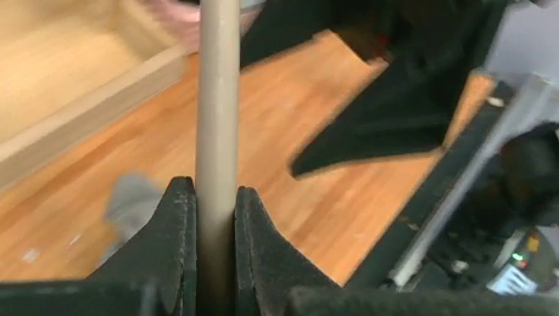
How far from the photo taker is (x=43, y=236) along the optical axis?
1.498 feet

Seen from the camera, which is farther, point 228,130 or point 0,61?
point 0,61

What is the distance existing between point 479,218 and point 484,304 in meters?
0.625

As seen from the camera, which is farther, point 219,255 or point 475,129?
point 475,129

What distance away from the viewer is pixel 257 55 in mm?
314

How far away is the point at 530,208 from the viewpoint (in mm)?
563

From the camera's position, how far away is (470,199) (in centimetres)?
62.7

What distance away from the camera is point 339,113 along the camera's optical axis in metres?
0.248

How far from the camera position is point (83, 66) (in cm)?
55.7

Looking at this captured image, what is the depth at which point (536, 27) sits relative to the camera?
80.0 centimetres

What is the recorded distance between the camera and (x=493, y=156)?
2.231 feet

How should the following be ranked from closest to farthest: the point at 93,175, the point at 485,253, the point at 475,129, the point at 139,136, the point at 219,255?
the point at 219,255
the point at 93,175
the point at 139,136
the point at 485,253
the point at 475,129

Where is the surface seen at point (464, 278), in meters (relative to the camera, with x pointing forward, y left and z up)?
(0.594, -0.196, -0.129)

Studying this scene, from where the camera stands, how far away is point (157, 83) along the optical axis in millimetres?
562

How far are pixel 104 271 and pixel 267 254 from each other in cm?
2.8

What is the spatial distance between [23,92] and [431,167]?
0.482m

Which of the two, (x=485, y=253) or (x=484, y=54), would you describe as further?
(x=485, y=253)

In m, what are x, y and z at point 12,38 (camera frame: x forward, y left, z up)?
(0.543, 0.293, 0.131)

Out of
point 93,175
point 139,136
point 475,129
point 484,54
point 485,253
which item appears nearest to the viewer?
point 484,54

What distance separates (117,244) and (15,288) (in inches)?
18.45

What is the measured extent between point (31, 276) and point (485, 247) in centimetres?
48.2

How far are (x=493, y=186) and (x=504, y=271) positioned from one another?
103 millimetres

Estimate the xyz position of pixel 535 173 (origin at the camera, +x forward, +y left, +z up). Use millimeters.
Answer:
(533, -244, -14)
